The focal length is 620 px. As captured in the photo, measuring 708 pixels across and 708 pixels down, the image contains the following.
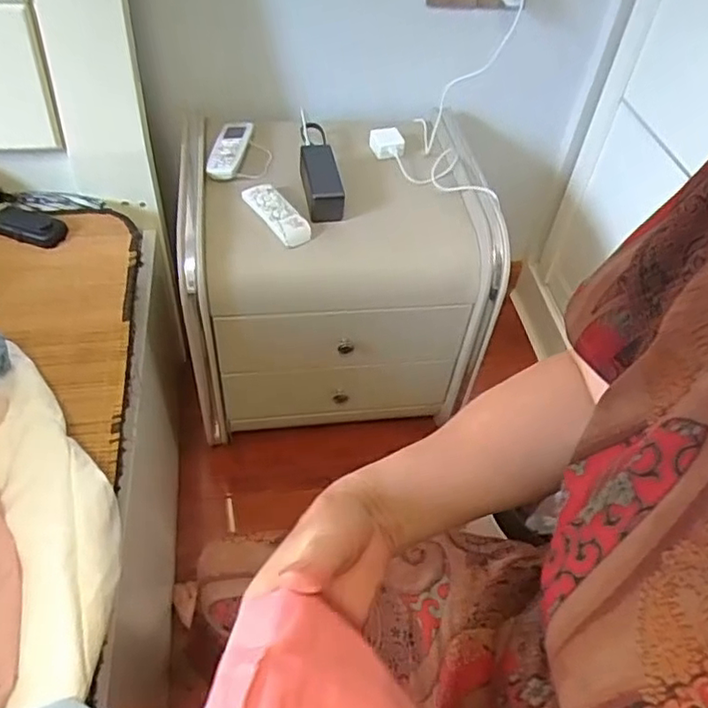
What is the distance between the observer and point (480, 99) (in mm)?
1120

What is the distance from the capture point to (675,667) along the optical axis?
0.229 meters

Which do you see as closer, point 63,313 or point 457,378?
point 63,313

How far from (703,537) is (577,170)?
1.103 m

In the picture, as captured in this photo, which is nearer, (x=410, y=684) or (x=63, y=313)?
(x=410, y=684)

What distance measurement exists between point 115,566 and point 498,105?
100.8cm

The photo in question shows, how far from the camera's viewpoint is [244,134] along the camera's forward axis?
3.468ft

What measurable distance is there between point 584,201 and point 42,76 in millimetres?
998

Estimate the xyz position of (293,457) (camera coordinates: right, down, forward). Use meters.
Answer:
(-0.112, 0.193, 1.159)

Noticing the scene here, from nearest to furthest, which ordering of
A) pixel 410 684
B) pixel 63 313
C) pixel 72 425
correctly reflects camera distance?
1. pixel 410 684
2. pixel 72 425
3. pixel 63 313

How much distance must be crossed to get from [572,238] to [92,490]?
1103 millimetres

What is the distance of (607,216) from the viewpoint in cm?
132.3

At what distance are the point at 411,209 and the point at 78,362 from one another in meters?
0.537

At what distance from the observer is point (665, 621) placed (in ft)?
0.768

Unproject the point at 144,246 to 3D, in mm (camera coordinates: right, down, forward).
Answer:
(-334, -171, 993)

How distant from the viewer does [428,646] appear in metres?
0.482

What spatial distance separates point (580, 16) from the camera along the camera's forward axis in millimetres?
1146

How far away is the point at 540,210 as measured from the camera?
1277 millimetres

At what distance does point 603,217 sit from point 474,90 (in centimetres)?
43.1

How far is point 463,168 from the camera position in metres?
1.022

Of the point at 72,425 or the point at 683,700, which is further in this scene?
the point at 72,425

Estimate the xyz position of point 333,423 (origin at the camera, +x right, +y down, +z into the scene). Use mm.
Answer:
(-40, 133, 1195)

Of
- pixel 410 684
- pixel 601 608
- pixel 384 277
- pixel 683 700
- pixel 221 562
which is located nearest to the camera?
pixel 683 700
